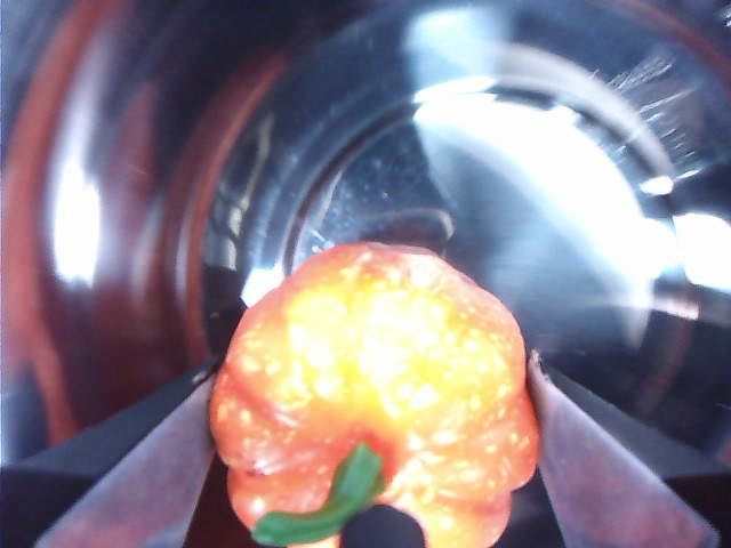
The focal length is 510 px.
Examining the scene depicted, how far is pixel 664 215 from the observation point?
175mm

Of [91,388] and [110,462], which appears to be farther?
[91,388]

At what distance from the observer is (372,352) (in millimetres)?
106

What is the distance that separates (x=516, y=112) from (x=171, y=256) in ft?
0.387

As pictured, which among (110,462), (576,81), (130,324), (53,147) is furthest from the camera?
(576,81)

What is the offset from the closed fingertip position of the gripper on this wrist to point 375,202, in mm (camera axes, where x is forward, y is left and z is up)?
(45, 0, 50)

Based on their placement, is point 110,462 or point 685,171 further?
point 685,171

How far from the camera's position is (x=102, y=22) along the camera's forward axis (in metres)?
0.103

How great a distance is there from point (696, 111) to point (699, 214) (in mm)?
35

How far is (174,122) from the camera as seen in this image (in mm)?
129

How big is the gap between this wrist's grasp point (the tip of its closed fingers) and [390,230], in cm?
6.2

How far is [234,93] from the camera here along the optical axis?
13.8 centimetres

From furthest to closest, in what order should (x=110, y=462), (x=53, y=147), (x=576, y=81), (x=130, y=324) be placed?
(x=576, y=81) > (x=130, y=324) > (x=53, y=147) > (x=110, y=462)

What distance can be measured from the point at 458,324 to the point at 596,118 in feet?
0.329

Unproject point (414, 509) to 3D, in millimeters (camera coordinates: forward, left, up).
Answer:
(106, -8, -49)

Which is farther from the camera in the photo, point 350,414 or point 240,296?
point 240,296

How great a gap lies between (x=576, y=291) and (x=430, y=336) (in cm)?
9.4

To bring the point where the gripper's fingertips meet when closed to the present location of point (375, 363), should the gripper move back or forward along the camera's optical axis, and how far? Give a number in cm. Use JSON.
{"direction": "back", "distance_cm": 2.8}

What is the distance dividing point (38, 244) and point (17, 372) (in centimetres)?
2.7

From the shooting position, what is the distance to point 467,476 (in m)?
0.108

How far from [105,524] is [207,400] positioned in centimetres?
3.6

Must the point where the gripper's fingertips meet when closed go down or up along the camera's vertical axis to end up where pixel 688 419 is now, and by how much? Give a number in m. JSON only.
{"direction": "down", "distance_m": 0.023}

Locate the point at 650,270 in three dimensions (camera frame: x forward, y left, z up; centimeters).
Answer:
(17.8, -9.5, 0.1)

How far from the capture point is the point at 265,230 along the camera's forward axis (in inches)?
6.50

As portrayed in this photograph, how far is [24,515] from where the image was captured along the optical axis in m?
0.065

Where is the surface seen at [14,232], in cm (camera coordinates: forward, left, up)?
(10.1, 7.1, 0.8)

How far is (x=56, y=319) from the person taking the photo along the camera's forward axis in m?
0.114
